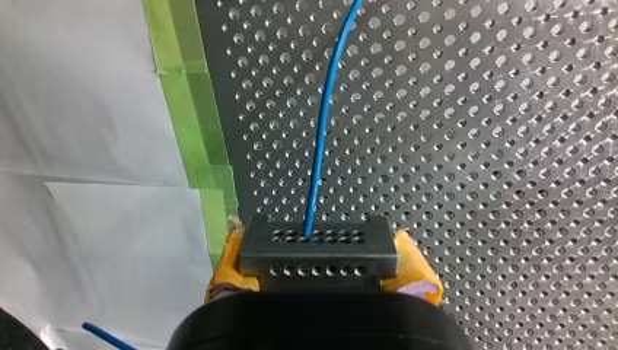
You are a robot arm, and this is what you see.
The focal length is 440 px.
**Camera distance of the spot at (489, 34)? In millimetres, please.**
352 mm or so.

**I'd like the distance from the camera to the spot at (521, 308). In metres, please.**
About 0.451 m from the camera.

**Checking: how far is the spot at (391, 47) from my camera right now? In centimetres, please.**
I'd say 36.9 cm.

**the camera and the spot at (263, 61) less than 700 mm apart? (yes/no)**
Yes.

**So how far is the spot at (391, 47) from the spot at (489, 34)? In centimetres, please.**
~7.7 cm

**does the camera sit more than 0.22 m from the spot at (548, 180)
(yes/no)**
Yes.

